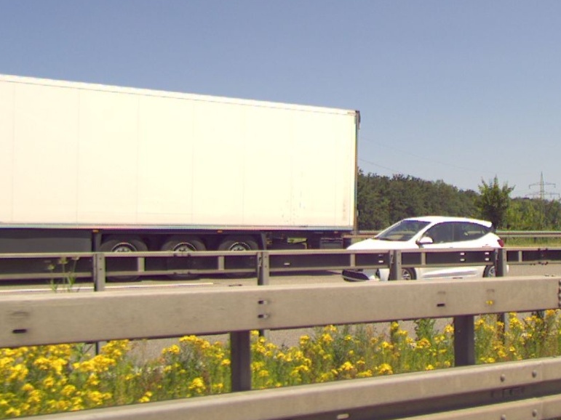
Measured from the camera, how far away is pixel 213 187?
1634cm

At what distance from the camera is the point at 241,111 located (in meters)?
16.6

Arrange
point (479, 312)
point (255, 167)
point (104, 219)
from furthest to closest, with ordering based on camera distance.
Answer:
point (255, 167) → point (104, 219) → point (479, 312)

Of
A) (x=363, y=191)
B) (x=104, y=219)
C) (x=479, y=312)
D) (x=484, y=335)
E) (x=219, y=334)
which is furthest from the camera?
(x=363, y=191)

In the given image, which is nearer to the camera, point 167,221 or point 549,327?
point 549,327

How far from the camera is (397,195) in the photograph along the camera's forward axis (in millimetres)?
18461

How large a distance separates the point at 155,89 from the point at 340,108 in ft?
15.0

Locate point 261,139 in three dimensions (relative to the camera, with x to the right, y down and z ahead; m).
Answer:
(-0.42, -1.59, 16.78)

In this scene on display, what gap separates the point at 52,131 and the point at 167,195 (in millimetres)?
2636

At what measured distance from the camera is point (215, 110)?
53.6 ft

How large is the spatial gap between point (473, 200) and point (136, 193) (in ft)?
98.0

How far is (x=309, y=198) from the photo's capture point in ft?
56.9

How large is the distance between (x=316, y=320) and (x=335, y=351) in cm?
270

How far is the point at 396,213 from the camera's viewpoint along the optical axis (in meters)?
18.5

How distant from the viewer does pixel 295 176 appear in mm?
17186

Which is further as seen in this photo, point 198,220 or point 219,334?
point 198,220

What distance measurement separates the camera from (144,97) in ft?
51.4

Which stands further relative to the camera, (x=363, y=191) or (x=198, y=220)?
(x=363, y=191)

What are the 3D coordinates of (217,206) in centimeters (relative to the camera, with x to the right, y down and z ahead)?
(-139, -7, 1638)

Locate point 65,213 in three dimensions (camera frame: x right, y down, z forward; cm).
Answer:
(-432, 7, 1506)

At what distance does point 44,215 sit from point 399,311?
12532 mm

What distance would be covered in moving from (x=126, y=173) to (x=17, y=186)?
2122mm

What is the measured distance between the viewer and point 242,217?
16651 mm
